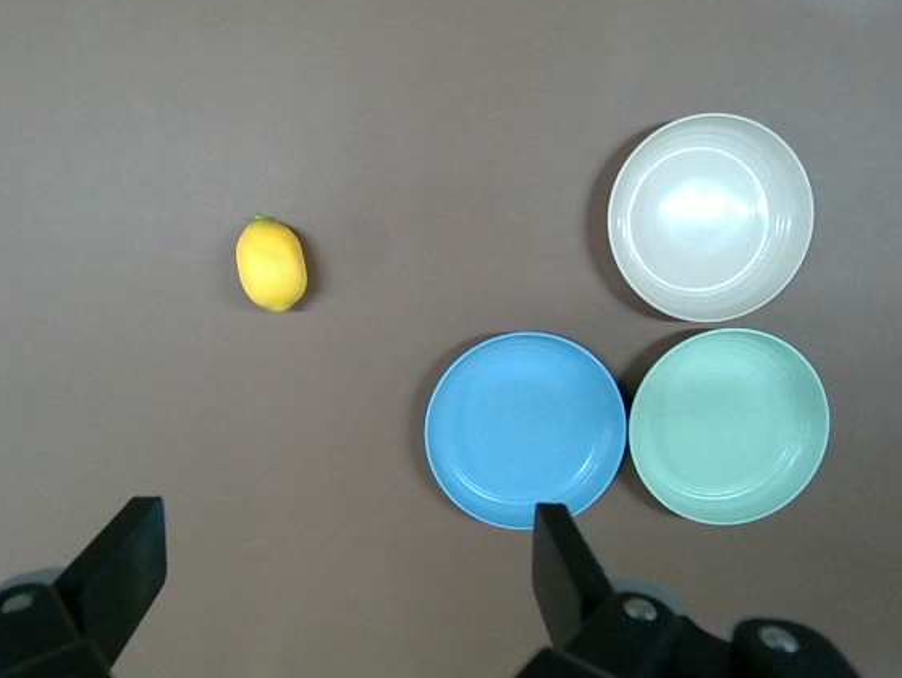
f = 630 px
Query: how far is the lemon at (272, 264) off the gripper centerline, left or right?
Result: Roughly 96 millimeters left for the lemon at (272, 264).
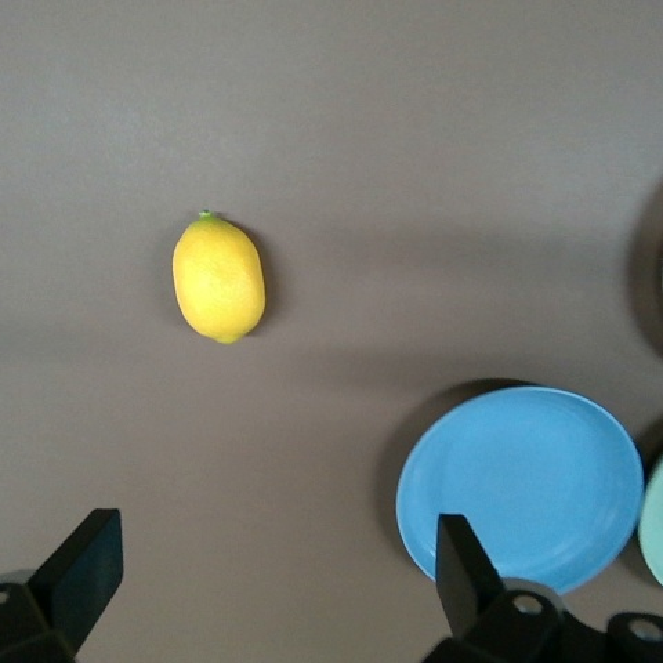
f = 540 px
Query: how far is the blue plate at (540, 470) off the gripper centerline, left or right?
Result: Roughly 199 millimeters right for the blue plate at (540, 470).
